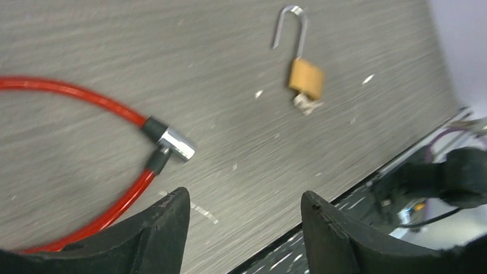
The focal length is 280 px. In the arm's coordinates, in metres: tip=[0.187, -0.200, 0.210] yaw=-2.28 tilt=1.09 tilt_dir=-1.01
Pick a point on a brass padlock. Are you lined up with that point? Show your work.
Brass padlock: pixel (307, 75)
Spot straight below the gripper: (160, 196)
Offset right in the image ≈ 0.195 m
Offset up in the image ≈ 0.174 m
Image right, in the arm's axes = (cos(yaw), sin(yaw)) = (cos(-2.28), sin(-2.28)) = (-0.651, -0.759)
Image up, in the arm's axes = (-sin(yaw), cos(yaw)) = (0.759, -0.651)
Move = offset right · image right + offset up · image up = 0.195 · (-0.651, -0.759) + 0.174 · (0.759, -0.651) = (0.005, -0.261) m
Target = tip + move = (0.187, -0.200) + (0.005, -0.261) = (0.192, -0.461) m
Length of the move = √(0.005² + (-0.261)²) = 0.261 m
Lined up (within 0.02 m)? 0.261 ≥ 0.02, so no
